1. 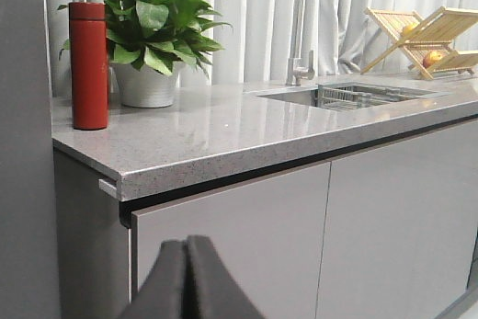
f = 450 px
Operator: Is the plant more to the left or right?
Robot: left
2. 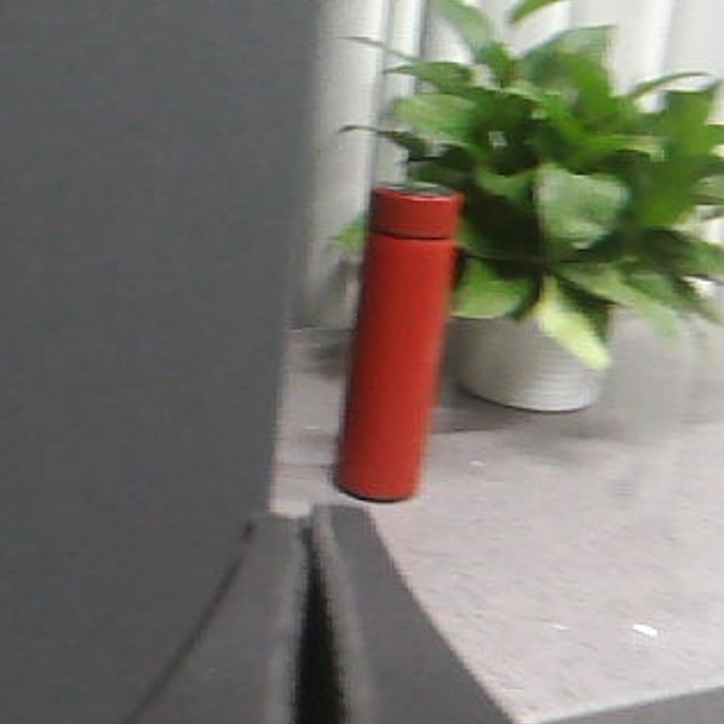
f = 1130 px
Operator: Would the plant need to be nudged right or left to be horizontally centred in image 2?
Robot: left
